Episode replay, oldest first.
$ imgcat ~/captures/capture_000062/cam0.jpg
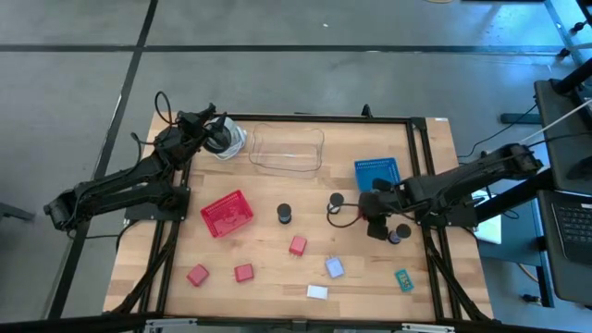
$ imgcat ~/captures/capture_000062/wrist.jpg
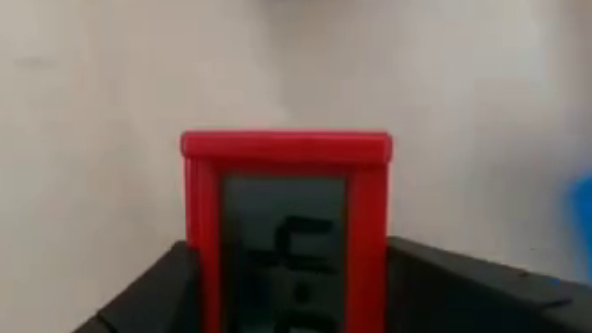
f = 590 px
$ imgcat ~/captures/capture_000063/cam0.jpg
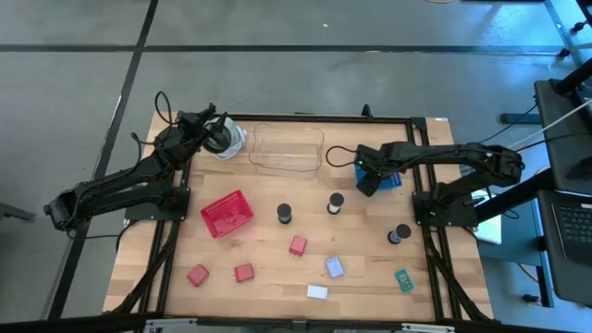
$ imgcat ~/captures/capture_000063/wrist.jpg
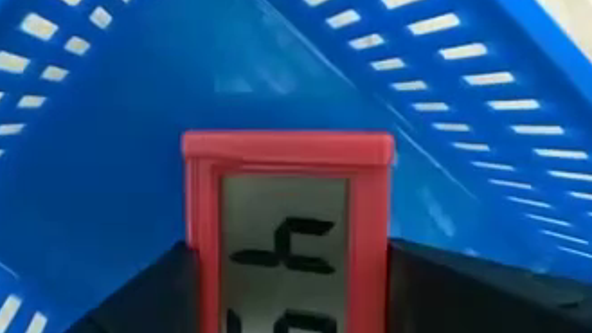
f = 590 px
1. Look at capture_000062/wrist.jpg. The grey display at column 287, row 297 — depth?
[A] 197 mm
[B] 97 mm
B
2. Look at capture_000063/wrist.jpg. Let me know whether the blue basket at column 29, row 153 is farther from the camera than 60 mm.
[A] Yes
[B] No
A
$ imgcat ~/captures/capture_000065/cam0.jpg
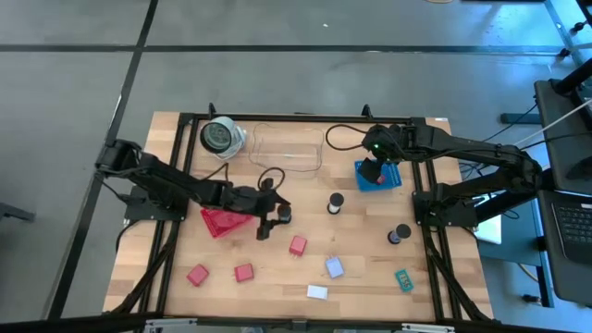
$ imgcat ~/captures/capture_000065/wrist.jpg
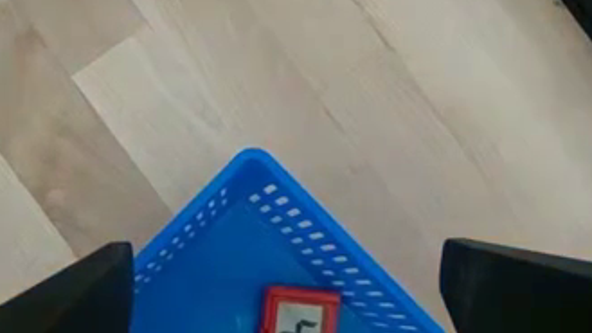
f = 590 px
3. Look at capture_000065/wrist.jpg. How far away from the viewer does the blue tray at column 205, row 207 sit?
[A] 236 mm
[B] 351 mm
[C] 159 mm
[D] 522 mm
A
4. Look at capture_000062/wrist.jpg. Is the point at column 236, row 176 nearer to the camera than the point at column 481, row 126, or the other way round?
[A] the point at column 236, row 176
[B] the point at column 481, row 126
A
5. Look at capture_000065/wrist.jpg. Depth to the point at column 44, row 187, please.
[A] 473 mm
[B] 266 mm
B
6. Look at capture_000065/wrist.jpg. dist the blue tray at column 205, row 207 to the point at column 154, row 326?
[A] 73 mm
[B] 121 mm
A
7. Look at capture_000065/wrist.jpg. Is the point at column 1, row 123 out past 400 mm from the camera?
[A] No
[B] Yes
A
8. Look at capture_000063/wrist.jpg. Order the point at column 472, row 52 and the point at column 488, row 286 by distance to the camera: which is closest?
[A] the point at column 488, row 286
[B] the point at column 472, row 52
A
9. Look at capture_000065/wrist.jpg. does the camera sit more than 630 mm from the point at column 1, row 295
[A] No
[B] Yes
A
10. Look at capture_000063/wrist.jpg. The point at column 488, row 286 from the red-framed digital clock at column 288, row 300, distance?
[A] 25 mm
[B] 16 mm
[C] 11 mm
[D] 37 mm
D
